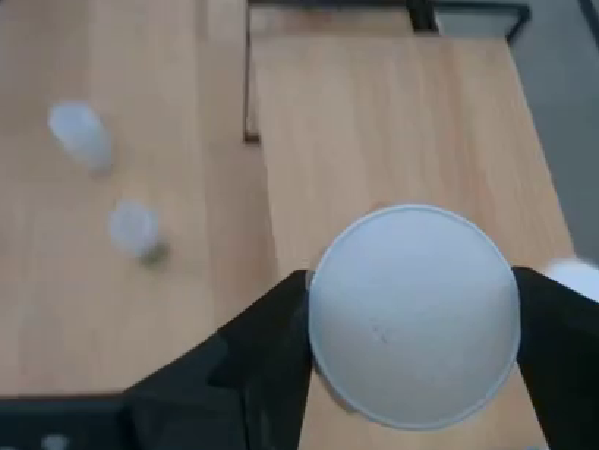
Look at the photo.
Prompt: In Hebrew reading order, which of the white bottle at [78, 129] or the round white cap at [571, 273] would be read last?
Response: the white bottle

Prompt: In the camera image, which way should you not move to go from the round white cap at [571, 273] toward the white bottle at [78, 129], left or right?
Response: right

